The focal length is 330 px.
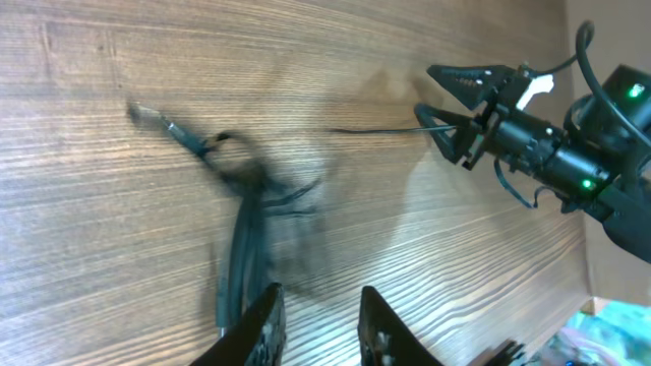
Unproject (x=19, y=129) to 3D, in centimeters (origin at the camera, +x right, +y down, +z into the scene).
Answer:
(-19.0, -3.4, 20.3)

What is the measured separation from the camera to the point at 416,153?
0.423 meters

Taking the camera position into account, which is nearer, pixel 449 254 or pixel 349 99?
pixel 349 99

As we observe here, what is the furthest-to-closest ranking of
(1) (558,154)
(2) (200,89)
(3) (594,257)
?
(3) (594,257)
(1) (558,154)
(2) (200,89)

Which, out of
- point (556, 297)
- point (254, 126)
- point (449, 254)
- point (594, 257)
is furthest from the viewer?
point (594, 257)

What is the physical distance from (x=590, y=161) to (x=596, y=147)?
0.014 meters

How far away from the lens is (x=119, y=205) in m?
0.232

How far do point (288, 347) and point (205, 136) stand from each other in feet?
0.672

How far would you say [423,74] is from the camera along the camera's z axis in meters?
0.437

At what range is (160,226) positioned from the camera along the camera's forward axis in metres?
0.247

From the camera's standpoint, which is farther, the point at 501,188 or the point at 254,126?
the point at 501,188

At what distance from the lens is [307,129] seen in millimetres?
327

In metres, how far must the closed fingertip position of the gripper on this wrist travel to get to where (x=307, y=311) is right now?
0.244

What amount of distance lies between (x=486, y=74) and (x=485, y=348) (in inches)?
16.18

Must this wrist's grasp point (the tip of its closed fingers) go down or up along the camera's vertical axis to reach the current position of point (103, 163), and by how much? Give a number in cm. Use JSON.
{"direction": "up", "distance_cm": 4.8}

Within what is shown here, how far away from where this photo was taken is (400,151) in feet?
1.327

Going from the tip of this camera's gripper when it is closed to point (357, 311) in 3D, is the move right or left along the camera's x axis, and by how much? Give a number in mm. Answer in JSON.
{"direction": "right", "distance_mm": 35}

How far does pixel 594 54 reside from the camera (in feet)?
2.365

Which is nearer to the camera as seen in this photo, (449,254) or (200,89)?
(200,89)

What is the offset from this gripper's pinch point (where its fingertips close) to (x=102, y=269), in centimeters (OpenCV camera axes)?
(-15.3, 2.5, 13.0)

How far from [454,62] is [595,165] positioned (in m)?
0.244

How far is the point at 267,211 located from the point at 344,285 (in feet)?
0.393

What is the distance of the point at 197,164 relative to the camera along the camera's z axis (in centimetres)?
26.5

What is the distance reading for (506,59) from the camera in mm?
572

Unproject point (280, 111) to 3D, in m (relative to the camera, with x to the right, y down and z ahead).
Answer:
(-0.043, -0.068, 0.310)

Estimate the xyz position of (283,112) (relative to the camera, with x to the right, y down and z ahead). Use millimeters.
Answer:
(-40, -68, 312)

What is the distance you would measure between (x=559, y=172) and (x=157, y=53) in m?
0.374
